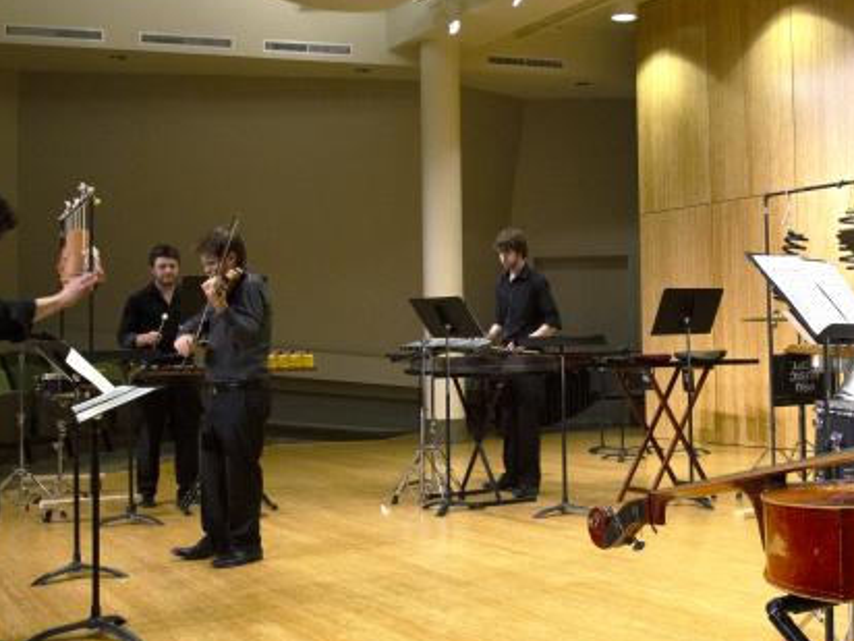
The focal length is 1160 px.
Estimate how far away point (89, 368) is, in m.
3.98
